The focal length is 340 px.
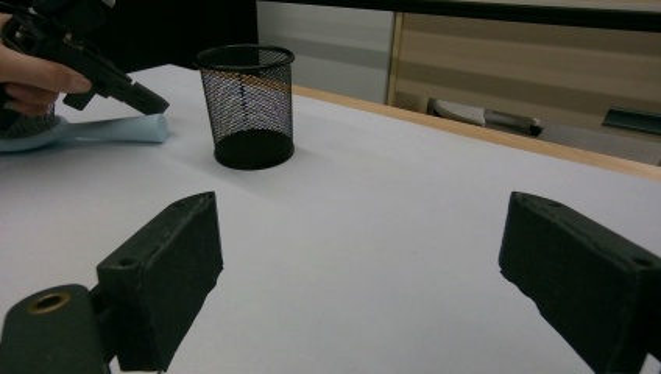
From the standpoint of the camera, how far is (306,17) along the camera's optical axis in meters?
1.54

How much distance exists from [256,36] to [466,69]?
37.59 inches

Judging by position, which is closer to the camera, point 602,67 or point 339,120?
point 339,120

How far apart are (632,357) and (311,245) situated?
0.19 meters

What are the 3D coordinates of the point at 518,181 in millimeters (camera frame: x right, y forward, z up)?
(178, 318, 5)

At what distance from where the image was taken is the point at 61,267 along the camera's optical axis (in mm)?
217

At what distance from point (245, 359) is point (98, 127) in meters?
0.32

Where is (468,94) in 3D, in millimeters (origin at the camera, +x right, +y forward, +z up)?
(565, 1377, 376)

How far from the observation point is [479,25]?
1.23 meters

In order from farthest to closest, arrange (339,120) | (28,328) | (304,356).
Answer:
(339,120) > (304,356) > (28,328)

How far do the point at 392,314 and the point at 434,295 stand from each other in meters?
0.03

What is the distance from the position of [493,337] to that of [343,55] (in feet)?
4.96

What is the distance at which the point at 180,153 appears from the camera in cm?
35.1

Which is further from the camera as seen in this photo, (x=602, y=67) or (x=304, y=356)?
(x=602, y=67)

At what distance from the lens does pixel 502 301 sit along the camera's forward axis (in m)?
0.20

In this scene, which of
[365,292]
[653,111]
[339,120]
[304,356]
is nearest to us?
[304,356]

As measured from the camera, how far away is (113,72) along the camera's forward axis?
332mm

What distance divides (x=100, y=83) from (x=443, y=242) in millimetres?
346

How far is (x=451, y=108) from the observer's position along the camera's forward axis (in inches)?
75.93

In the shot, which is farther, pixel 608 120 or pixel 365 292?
pixel 608 120

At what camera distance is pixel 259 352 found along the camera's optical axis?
171 mm

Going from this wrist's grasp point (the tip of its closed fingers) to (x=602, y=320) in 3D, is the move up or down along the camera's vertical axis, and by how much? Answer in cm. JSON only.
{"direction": "down", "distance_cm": 2.1}

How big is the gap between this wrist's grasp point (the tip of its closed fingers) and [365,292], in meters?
0.11

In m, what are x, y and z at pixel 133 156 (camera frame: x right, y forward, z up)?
(-0.200, 0.344, 0.030)

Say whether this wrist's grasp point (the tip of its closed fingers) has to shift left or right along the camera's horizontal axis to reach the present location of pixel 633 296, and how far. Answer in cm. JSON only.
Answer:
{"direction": "right", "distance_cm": 4.7}

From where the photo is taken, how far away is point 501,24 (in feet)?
3.90

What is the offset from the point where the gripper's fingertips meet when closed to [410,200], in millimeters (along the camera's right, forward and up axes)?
(60, 177, -5)
